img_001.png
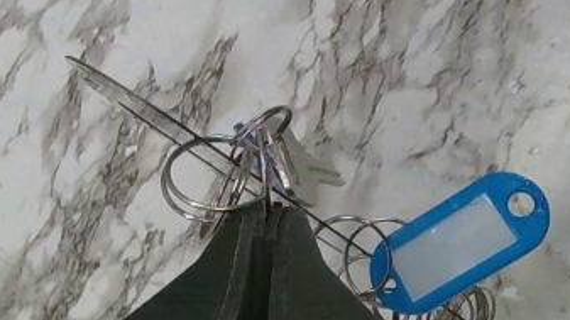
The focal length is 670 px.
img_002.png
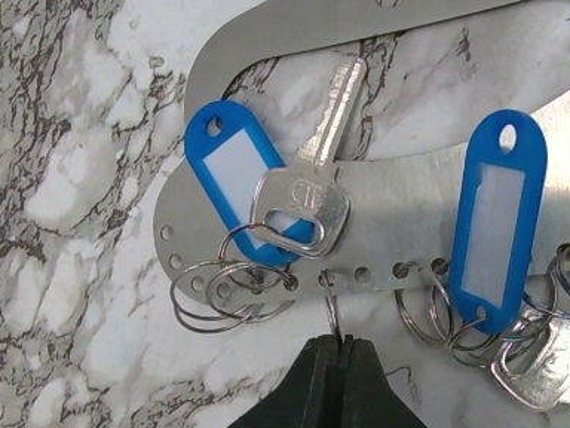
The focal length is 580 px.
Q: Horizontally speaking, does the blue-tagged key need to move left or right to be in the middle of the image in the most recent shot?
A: left
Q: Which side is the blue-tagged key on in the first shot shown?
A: right
